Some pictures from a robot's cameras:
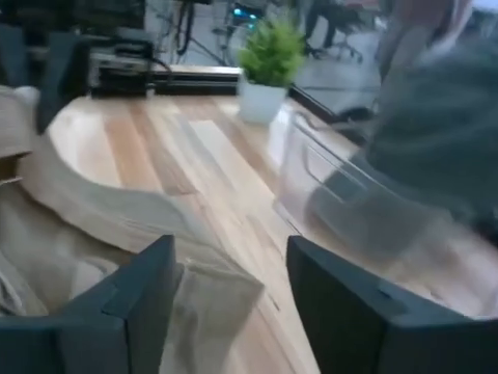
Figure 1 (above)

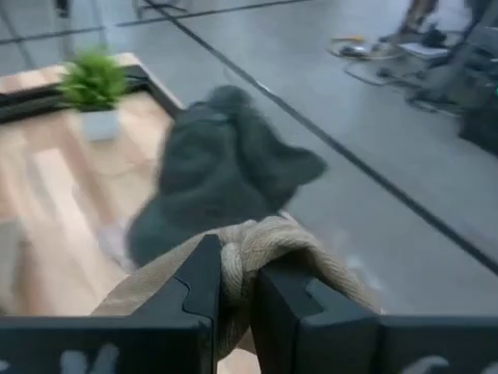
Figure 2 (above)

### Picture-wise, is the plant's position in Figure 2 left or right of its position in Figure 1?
left

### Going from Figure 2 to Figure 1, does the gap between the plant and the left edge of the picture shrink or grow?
grow

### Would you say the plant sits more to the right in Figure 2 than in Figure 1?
no

